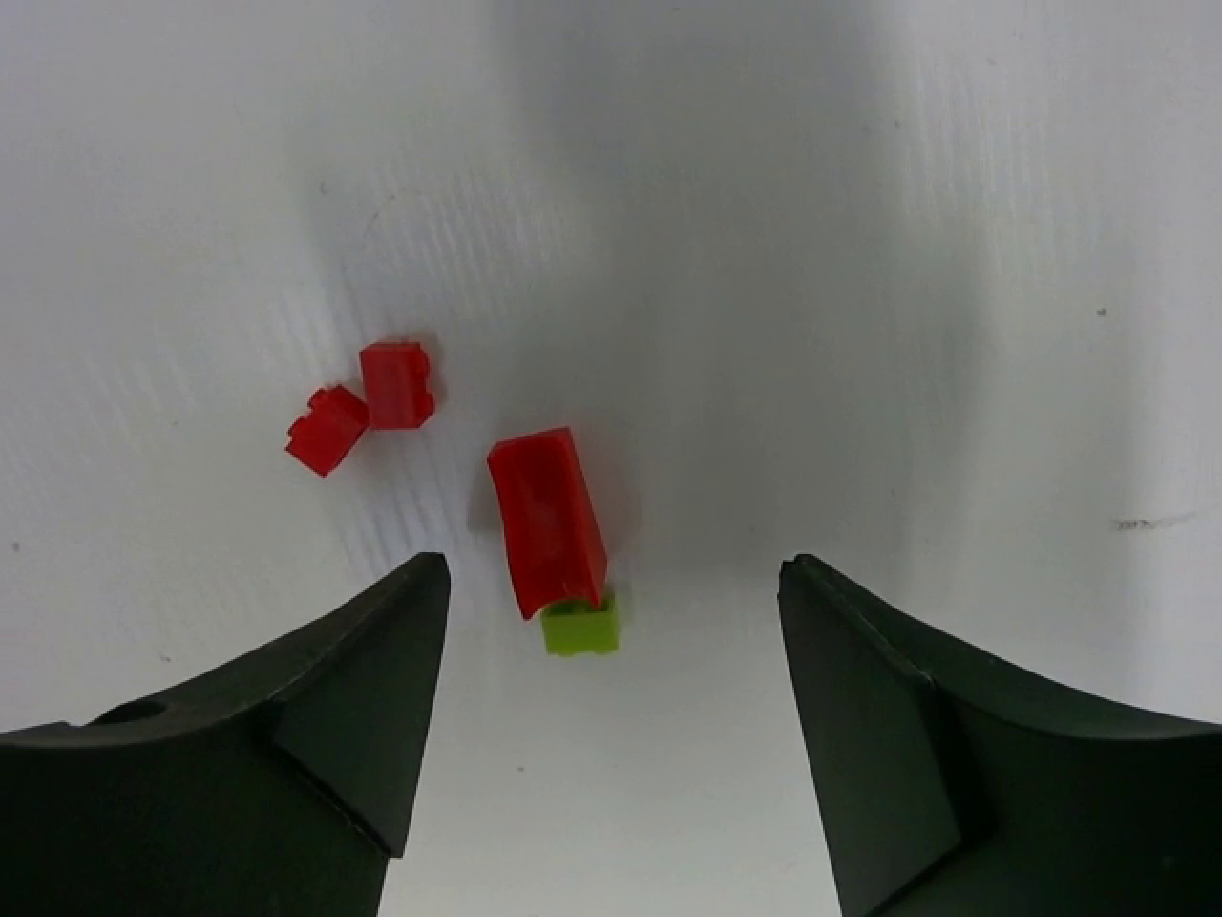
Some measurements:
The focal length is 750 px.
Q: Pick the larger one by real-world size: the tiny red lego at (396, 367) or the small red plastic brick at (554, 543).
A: small red plastic brick
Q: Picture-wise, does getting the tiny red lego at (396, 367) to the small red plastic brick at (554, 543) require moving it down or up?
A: down
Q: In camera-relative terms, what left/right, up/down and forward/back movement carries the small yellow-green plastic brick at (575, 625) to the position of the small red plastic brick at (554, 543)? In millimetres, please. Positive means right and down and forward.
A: -3, -19, -11
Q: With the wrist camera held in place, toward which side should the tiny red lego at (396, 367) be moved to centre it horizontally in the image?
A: right
